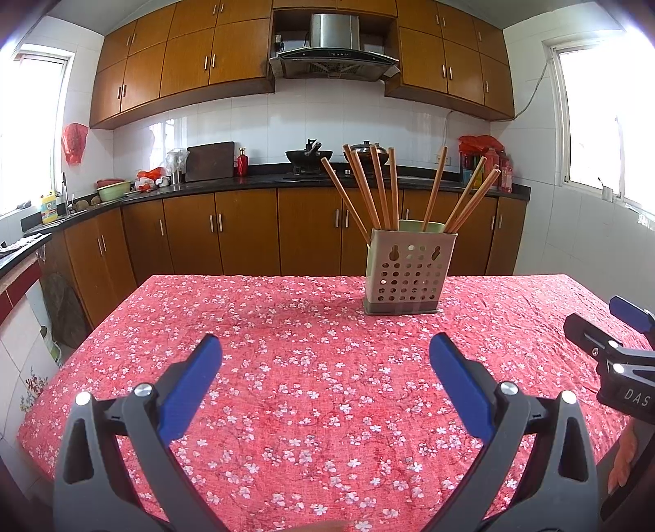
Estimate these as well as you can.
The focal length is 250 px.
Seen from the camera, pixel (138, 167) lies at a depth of 65.6in.
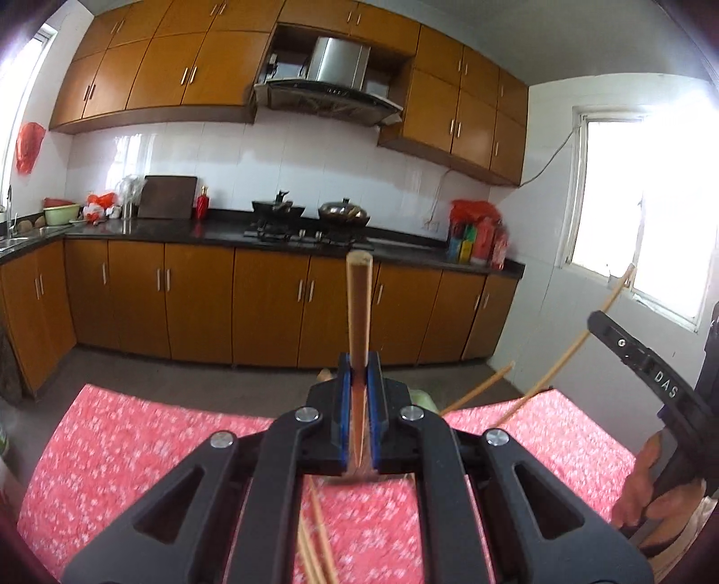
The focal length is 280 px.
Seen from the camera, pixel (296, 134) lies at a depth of 62.7in.
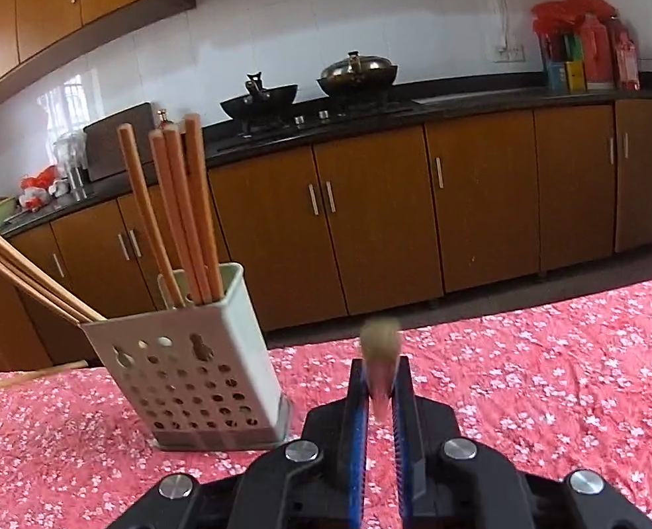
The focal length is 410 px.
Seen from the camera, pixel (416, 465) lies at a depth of 2.6in.
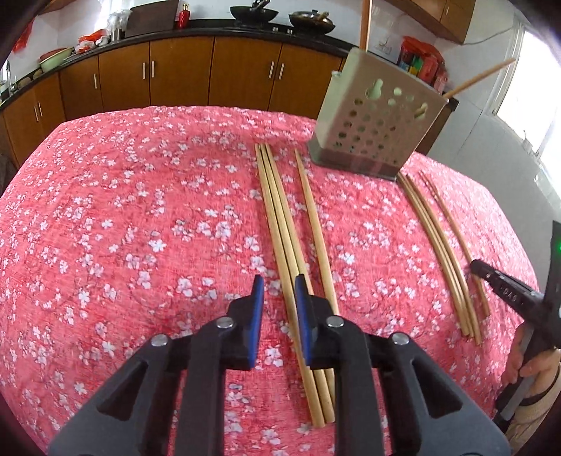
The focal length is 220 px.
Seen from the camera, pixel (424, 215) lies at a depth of 8.9in.
